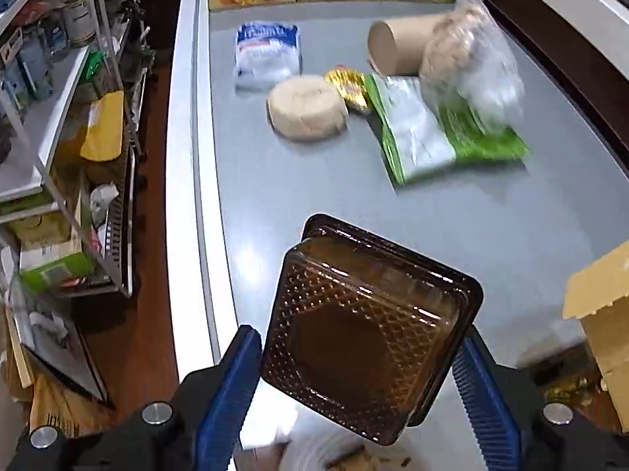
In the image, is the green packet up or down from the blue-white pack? Down
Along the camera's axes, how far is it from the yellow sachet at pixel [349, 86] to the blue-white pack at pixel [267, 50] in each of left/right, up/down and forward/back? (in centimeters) Left 6.6 cm / up 3.2 cm / back 0.7 cm
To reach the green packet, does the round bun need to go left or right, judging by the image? Right
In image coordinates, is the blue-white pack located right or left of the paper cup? Left
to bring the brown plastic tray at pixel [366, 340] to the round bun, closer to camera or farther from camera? Farther
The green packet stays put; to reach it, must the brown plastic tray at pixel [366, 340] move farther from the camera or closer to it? Farther
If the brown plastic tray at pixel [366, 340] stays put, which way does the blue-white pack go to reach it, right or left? Right
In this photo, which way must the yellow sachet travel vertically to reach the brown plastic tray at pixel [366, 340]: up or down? Down
